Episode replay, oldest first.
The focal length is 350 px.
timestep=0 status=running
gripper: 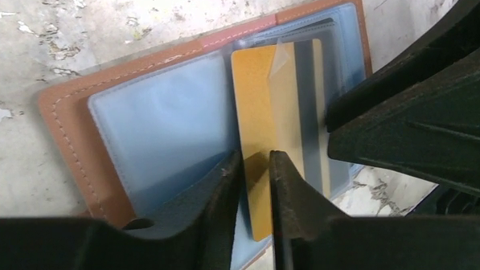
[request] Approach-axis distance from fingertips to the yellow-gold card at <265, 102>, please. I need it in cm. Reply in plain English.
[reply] In the gripper's forward direction, the gap from the tips to the yellow-gold card at <265, 102> measures 1.8 cm.
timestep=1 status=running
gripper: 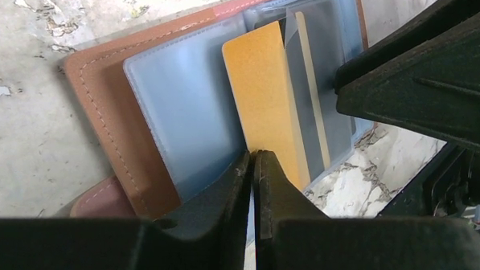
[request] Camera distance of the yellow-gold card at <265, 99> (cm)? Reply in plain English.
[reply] In camera coordinates, the yellow-gold card at <265, 99> has a depth of 15.1 cm.
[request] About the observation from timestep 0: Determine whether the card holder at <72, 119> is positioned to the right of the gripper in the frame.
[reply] no
